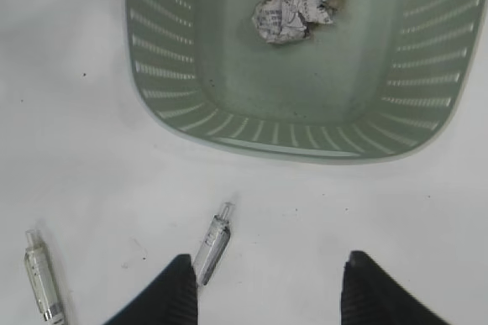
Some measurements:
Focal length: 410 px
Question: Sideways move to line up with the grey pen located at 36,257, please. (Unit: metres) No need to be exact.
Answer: Close to 0.15 m to the left.

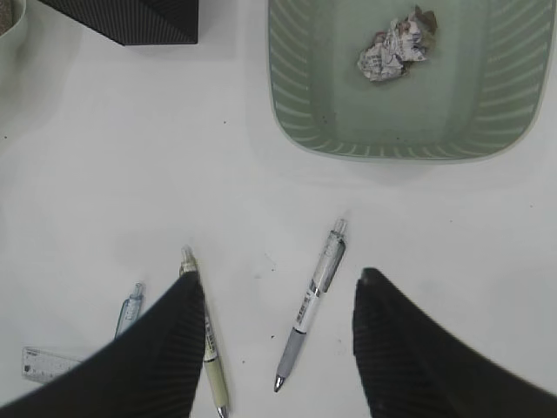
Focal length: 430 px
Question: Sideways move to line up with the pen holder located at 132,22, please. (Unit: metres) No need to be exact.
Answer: Close to 0.10 m to the left.

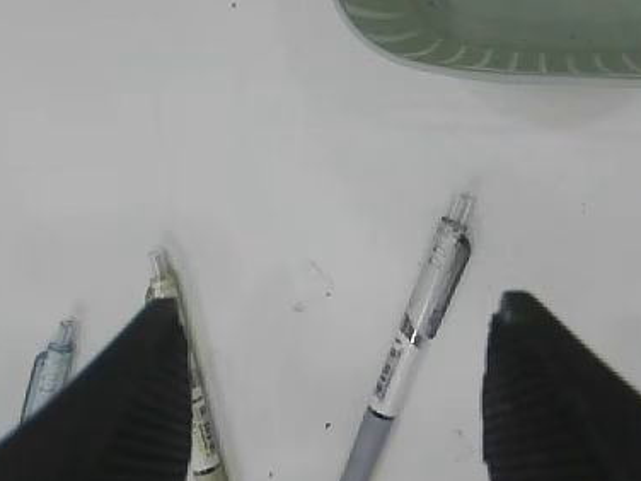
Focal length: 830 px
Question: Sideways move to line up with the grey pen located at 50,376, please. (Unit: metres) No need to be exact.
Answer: Close to 0.12 m to the left.

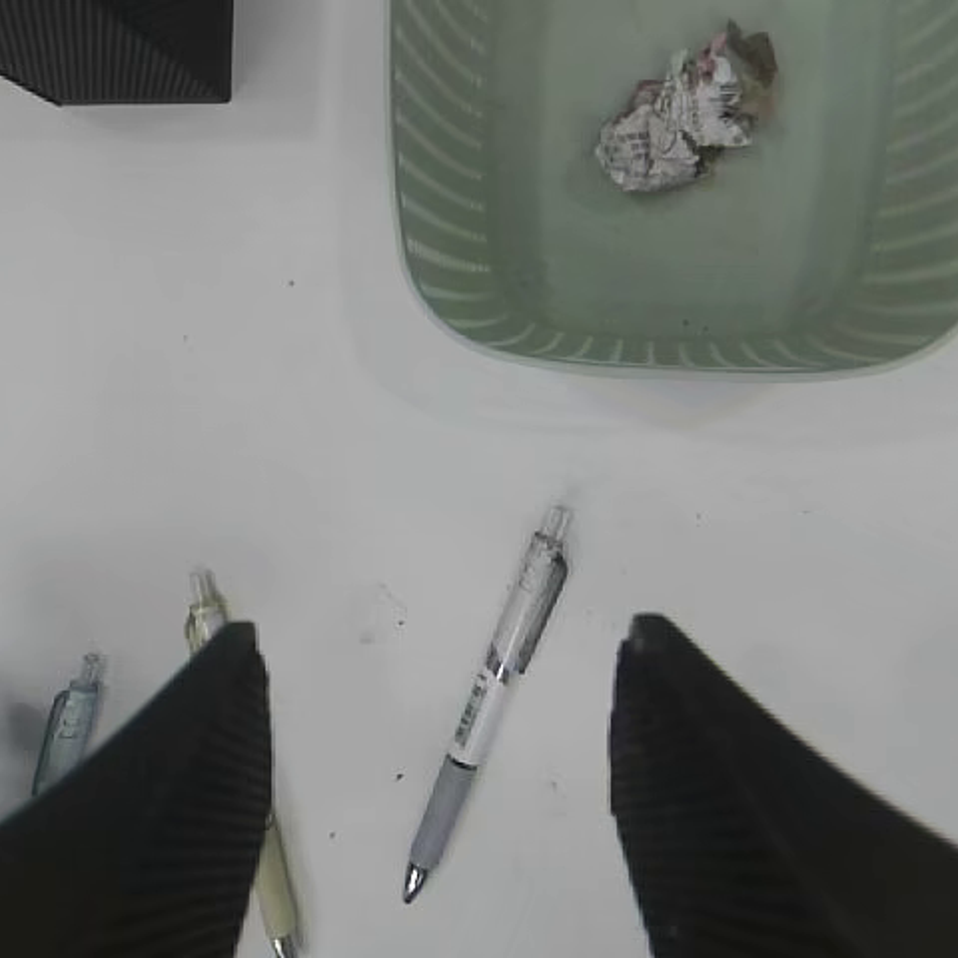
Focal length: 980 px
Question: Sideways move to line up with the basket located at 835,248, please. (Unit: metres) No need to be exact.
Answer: Close to 0.13 m to the right.

